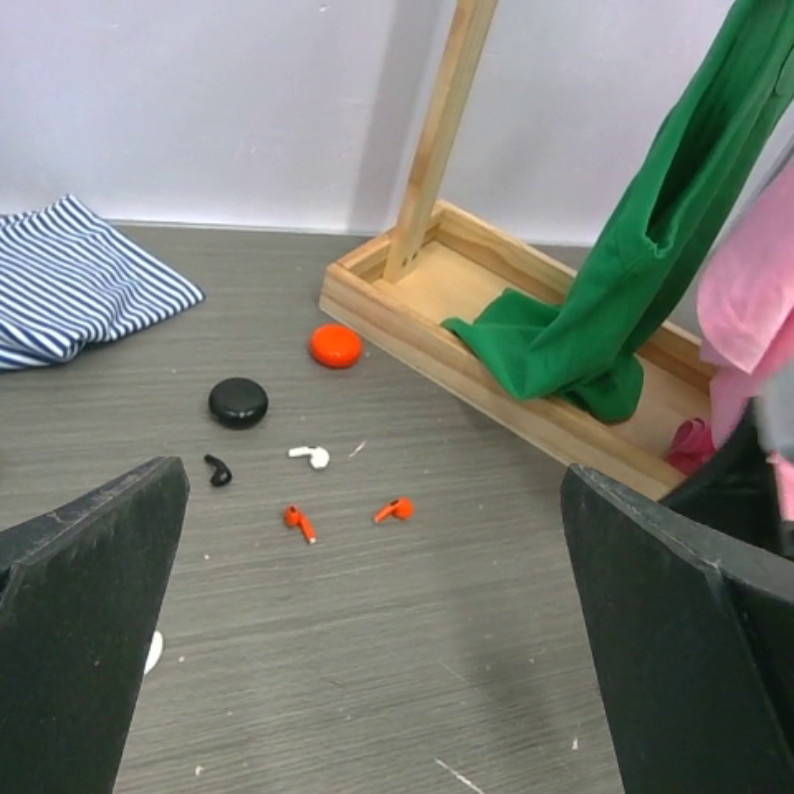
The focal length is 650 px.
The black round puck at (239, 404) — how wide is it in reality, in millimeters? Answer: 47 millimeters
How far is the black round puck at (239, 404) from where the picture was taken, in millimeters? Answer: 532 millimeters
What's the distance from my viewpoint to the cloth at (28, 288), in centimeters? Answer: 55.6 centimeters
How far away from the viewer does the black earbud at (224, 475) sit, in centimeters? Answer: 49.4 centimeters
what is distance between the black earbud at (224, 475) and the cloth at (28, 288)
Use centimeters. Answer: 24.8 centimeters
